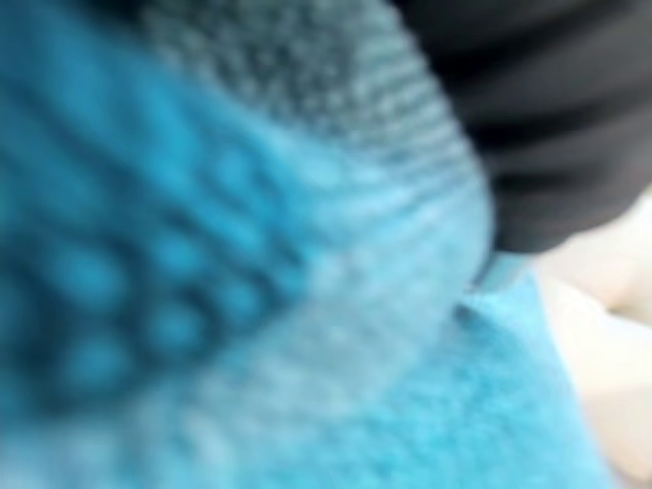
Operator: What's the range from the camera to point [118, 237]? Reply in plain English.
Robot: From the viewpoint of this photo, point [118, 237] is 0.044 meters away.
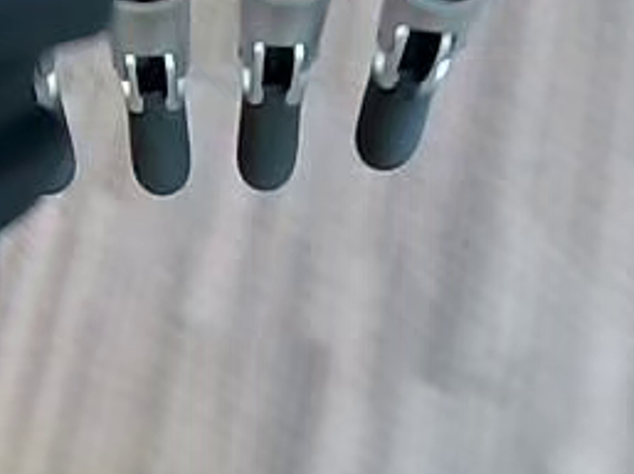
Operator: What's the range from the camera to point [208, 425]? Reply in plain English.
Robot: From the viewpoint of this photo, point [208, 425] is 0.603 meters away.
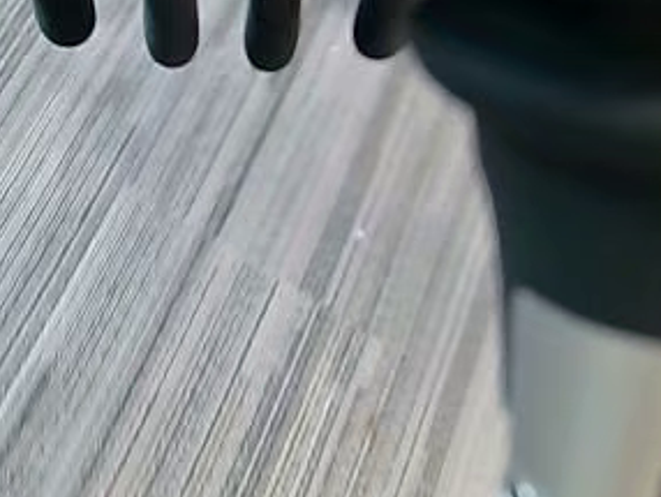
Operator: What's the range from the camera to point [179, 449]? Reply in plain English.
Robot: From the viewpoint of this photo, point [179, 449] is 0.617 meters away.
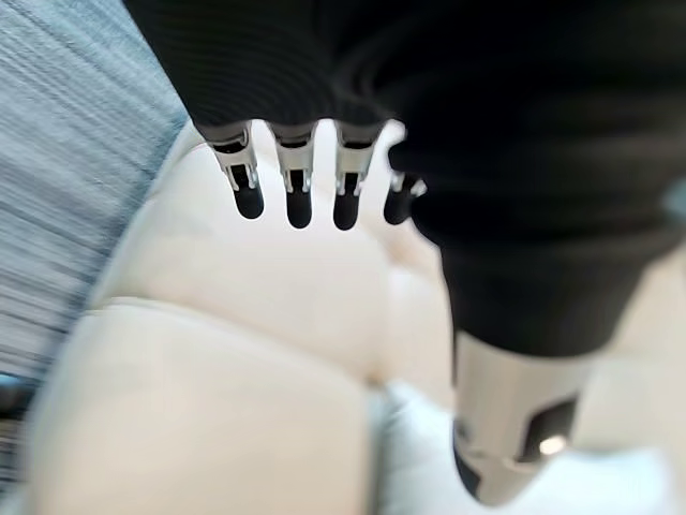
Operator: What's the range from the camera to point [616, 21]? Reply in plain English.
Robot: From the viewpoint of this photo, point [616, 21] is 0.039 meters away.
